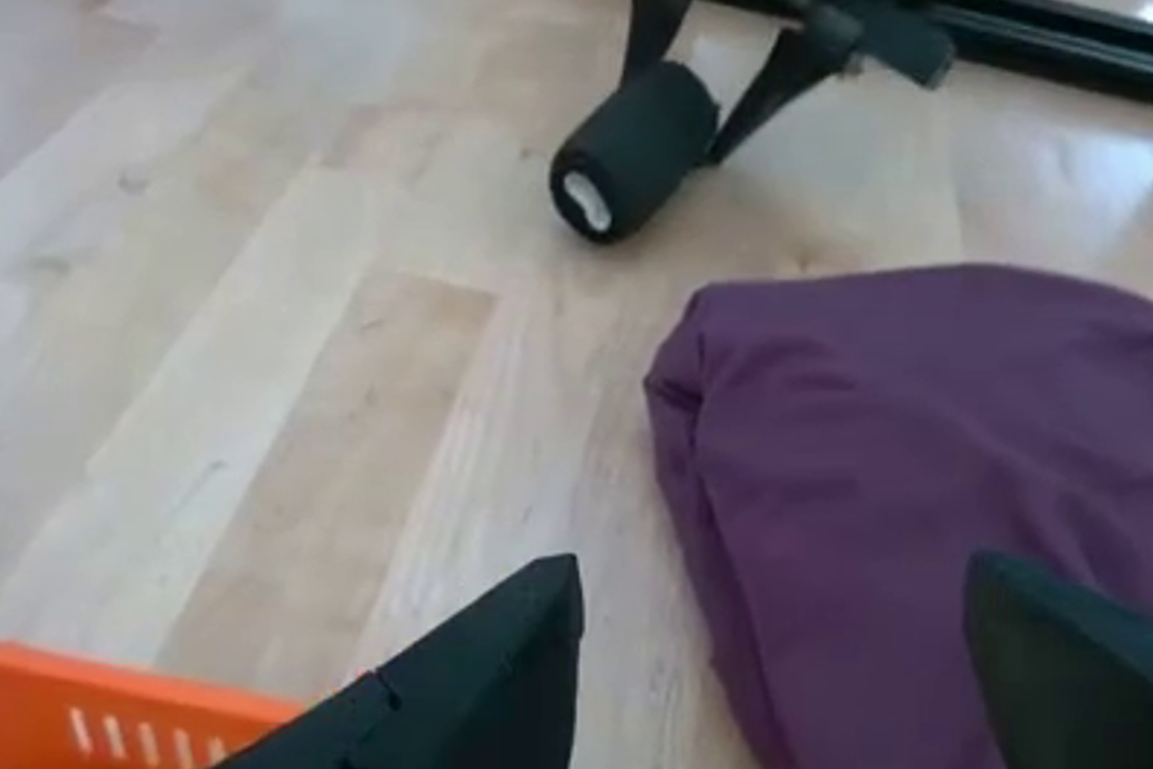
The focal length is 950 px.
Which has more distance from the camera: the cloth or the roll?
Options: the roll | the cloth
the roll
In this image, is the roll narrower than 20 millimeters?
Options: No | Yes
No
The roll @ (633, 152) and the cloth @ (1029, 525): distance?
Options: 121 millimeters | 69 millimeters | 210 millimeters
210 millimeters
